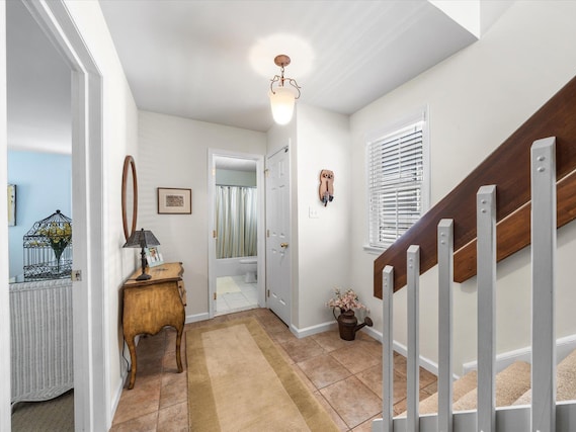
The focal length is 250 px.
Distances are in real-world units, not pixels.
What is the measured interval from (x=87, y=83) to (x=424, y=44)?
84.4 inches

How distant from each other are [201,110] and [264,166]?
1.03m

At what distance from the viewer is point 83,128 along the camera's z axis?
1.38 metres

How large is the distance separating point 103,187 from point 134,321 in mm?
979

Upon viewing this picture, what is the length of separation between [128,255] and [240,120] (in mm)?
1899

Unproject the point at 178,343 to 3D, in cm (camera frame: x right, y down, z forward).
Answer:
(-86, 101, 197)

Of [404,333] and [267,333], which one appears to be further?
[267,333]

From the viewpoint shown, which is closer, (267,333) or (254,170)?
(267,333)

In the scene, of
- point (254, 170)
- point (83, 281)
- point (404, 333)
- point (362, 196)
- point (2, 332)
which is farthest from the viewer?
point (254, 170)

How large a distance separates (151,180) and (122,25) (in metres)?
1.52

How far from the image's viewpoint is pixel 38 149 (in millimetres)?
4023

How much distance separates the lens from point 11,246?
3.99 metres

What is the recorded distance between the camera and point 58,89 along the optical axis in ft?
7.60

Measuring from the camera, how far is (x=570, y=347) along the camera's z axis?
124 centimetres

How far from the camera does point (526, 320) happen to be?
1.43 meters

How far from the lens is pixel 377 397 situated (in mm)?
1685

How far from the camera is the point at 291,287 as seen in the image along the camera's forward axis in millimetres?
2687

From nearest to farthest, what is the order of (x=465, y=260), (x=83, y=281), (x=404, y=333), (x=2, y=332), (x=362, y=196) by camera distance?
(x=2, y=332) < (x=83, y=281) < (x=465, y=260) < (x=404, y=333) < (x=362, y=196)

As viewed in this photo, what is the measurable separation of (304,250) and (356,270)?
65 centimetres

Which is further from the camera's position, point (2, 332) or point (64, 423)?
point (64, 423)

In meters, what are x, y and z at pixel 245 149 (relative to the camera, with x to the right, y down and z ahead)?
(-0.56, -0.88, 3.28)

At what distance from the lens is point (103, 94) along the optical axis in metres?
1.46

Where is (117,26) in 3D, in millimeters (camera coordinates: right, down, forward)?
(-1071, -1192, 1576)
